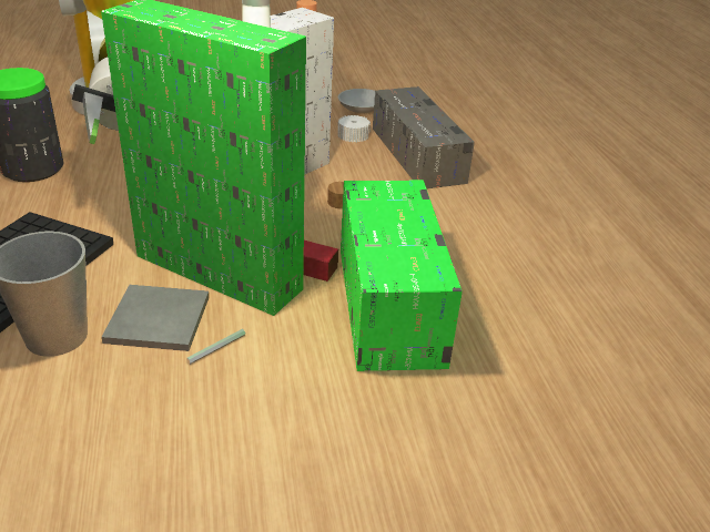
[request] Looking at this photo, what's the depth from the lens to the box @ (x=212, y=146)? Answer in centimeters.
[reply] 71.3 centimeters
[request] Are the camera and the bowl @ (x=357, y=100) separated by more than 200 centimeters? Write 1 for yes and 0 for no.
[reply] 0
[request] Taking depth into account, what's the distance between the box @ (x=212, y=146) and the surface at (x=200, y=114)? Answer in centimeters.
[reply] 3.3 centimeters
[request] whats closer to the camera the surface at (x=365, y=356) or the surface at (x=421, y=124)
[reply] the surface at (x=365, y=356)
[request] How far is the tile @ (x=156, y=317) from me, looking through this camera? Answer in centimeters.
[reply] 76.6 centimeters
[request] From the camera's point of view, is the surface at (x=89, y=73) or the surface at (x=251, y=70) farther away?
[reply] the surface at (x=89, y=73)
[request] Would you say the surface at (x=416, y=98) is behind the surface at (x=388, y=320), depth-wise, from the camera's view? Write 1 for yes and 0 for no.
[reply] 1
